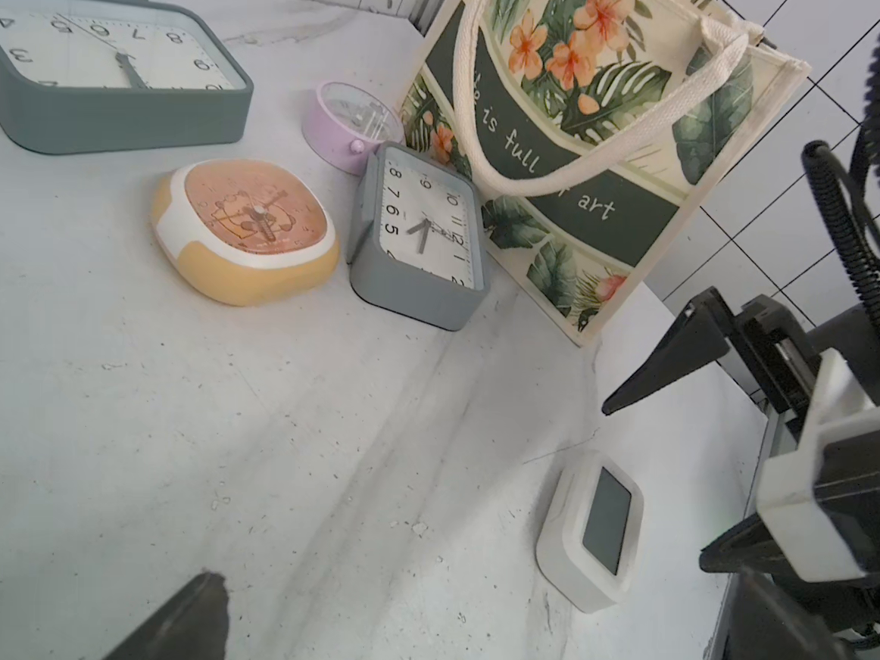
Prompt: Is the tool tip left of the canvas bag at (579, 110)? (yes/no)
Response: Yes.

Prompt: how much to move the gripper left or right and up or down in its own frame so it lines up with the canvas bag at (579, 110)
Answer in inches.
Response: Right by 3.4in, up by 1.4in.

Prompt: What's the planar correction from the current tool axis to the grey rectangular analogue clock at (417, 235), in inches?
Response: Left by 1.4in, down by 1.6in.

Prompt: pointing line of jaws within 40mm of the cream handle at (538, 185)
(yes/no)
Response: No.

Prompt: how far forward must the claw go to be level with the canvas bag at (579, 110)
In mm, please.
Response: ~350mm.

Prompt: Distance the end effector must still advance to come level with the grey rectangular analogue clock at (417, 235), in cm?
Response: ~30.3cm.

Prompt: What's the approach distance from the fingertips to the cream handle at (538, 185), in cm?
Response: ~33.8cm.

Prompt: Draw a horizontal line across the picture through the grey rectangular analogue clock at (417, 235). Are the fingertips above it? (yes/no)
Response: No.

